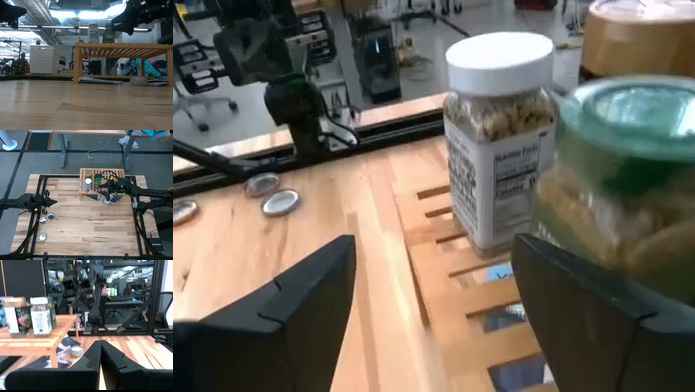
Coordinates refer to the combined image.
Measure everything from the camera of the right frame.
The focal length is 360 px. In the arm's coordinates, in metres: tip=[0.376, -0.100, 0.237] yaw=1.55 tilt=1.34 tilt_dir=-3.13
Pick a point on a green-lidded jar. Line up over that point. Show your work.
Green-lidded jar: at (644, 186)
Spot straight below the gripper: (451, 379)
Error right in the picture ≈ 0.053 m
Error up in the picture ≈ -0.008 m, after correcting for the viewing angle (in raw pixels, the point is above the landing spot)
Picture right, in the arm's axes = (cos(yaw), sin(yaw)) = (cos(1.55), sin(1.55)) = (0.021, 1.000)
Picture up, in the arm's axes = (-sin(yaw), cos(yaw)) = (-1.000, 0.021)
Move = error right · picture right + error up · picture up = 0.053 · (0.021, 1.000) + (-0.008) · (-1.000, 0.021) = (0.009, 0.053) m
Target = tip + move = (0.376, -0.100) + (0.009, 0.053) = (0.385, -0.047) m
Length of the move = √(0.009² + 0.053²) = 0.054 m
Lined up to begin with (within 0.02 m)? 0.054 ≥ 0.02, so no
